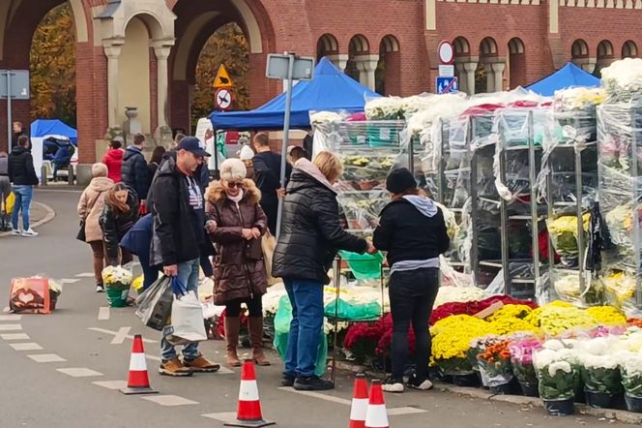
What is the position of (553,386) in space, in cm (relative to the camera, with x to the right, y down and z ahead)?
(165, 122, 1021)

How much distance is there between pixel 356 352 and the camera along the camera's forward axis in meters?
12.6

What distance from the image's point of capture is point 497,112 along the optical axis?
14.3 m

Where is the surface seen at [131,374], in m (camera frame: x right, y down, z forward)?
(-1.49, 1.26, 11.33)

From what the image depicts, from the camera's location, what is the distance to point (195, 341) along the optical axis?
39.5ft

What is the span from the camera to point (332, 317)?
40.4 feet

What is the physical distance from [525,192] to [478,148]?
27.4 inches

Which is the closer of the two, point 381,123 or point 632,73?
point 632,73

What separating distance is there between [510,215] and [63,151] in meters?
39.6

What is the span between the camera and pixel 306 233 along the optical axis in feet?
37.5

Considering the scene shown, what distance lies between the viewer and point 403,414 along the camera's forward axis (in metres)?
10.3

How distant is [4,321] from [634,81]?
7.79m

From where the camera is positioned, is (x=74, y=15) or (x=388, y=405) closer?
(x=388, y=405)

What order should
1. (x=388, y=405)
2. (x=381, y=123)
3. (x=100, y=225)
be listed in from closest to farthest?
(x=388, y=405), (x=381, y=123), (x=100, y=225)

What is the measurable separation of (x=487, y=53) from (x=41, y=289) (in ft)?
120

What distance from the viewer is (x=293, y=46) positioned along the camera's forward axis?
44.7 meters

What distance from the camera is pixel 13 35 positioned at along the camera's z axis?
4669cm

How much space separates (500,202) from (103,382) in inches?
189

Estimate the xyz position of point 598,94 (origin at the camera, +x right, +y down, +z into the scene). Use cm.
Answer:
(254, -109, 1320)

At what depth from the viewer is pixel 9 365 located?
12.8m

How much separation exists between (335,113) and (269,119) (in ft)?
23.1

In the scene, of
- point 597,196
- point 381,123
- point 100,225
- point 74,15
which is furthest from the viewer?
point 74,15

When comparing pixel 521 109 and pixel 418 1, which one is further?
pixel 418 1
